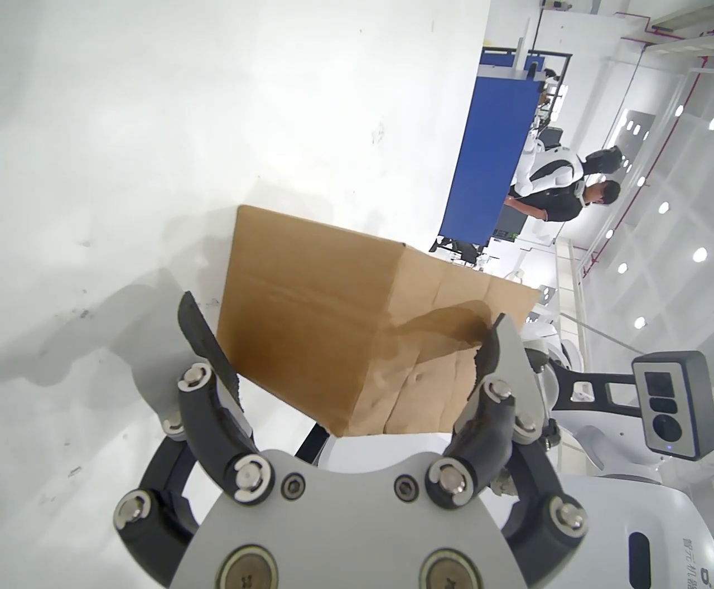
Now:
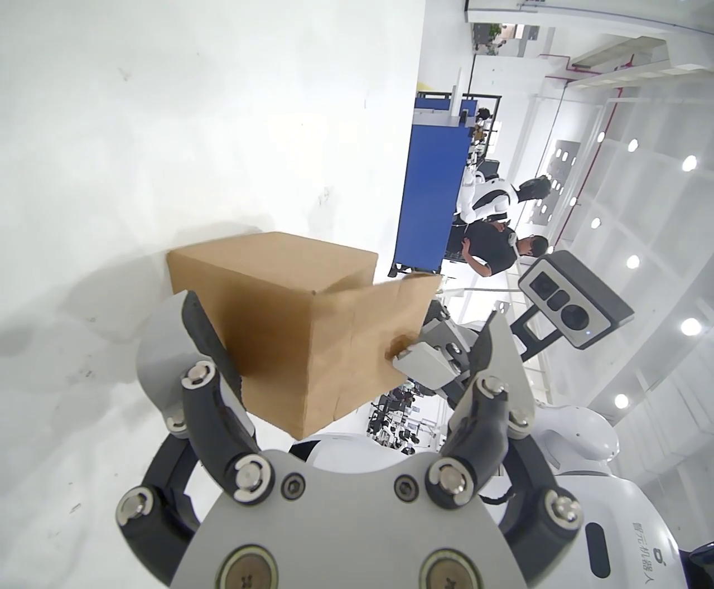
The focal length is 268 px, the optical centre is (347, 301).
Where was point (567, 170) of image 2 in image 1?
[637, 146]
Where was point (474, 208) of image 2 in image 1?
[531, 180]
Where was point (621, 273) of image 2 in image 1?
[685, 266]
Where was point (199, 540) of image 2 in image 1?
on the gripper
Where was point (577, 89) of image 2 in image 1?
[656, 54]
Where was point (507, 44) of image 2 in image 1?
[578, 2]
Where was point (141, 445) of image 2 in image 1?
hidden
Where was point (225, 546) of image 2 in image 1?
on the gripper
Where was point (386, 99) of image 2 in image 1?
[455, 27]
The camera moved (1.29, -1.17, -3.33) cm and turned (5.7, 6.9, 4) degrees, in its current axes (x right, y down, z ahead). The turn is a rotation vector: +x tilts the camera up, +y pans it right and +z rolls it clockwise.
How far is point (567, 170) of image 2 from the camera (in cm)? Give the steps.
Match in image 1: (637, 146)
Lens distortion: too large to triangulate
Depth by eye ≈ 600.6 cm
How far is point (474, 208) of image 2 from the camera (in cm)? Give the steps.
Match in image 1: (531, 180)
Lens distortion: small
With the camera's turn undone = (531, 180) rotated by (-5.7, -6.9, -4) degrees = (474, 208)
Shift in x = 474 − 474 = 0 px, too small to triangulate
Depth by eye ≈ 216.8 cm
